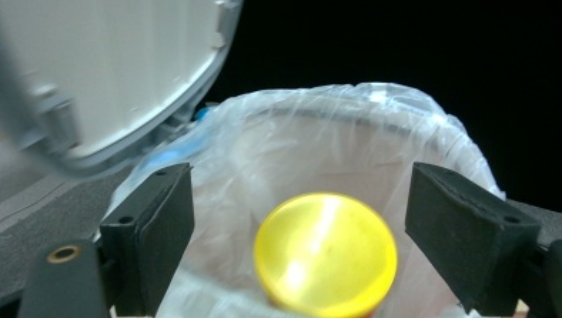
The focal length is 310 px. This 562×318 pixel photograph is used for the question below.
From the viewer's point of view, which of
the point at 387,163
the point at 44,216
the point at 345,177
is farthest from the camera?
the point at 44,216

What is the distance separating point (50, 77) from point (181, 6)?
98 millimetres

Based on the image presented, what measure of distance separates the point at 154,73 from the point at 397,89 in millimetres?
186

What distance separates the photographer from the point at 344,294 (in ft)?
0.465

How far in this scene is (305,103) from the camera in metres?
0.276

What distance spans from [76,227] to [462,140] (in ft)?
4.926

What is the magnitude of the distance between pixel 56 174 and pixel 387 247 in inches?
6.60

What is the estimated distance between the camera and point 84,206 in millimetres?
1388

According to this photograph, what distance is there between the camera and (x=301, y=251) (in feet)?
0.522

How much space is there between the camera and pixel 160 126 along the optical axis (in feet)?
0.707

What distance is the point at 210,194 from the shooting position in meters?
0.245

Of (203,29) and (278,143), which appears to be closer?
(203,29)

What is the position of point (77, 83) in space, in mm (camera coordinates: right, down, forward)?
(-97, -36, 144)

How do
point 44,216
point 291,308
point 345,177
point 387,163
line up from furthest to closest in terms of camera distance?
point 44,216, point 345,177, point 387,163, point 291,308

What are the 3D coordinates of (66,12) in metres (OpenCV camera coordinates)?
(-0.090, -0.061, 0.125)

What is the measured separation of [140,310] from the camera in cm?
6.9

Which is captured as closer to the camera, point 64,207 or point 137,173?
point 137,173

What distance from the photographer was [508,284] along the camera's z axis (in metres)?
0.070

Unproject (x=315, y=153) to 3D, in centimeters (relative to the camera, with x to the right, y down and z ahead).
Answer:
(3.3, -0.6, 29.8)

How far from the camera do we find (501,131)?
0.895 meters

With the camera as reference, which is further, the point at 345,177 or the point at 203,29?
the point at 345,177

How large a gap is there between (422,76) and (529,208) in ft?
2.001

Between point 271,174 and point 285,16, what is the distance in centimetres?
67.6
